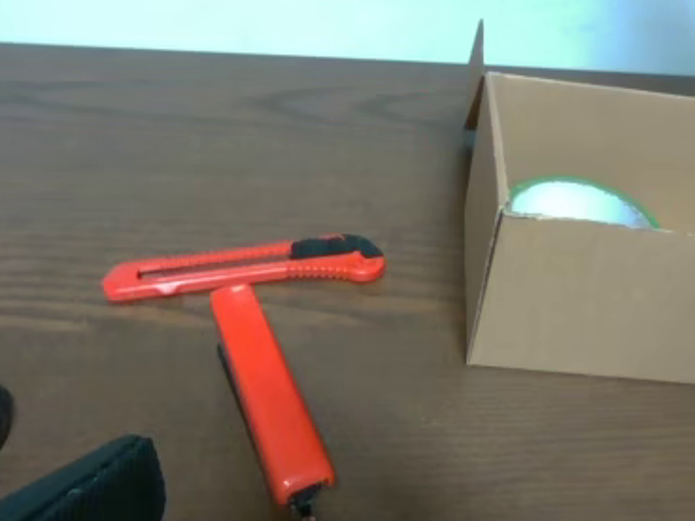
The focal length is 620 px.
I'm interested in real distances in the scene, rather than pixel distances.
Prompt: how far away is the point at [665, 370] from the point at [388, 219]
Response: Somewhere around 19.2 centimeters.

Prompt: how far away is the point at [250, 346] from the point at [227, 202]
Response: Somewhere around 17.0 centimeters.

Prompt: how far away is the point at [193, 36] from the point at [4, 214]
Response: Somewhere around 27.6 centimeters.

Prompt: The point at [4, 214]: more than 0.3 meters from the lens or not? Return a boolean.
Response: True

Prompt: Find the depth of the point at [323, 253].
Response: I'd estimate 35.6 centimeters.

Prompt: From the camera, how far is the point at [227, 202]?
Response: That's 41.3 centimeters.

